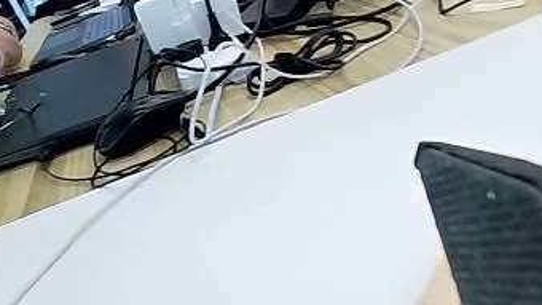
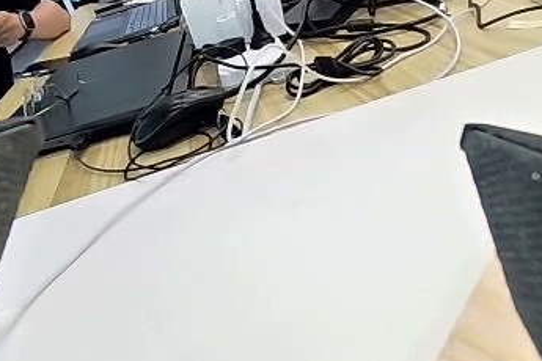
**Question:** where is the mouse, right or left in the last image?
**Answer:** left

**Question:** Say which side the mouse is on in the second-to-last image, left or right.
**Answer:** left

